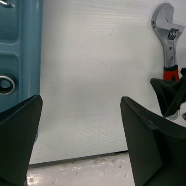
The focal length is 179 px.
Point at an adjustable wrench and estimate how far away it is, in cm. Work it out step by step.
Position in the image: (167, 39)
Endpoints: (163, 4), (178, 73)
Apparent size = sqrt((178 - 163)**2 + (73 - 4)**2) = 71 px
Real size ~ 13.9 cm
Depth = focal length * real size / apparent size = 179 * 13.9 / 71 = 35.0 cm
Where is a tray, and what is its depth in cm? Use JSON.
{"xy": [30, 21], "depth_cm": 19.1}
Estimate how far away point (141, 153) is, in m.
0.09
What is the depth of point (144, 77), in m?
0.36
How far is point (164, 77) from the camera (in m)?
0.37
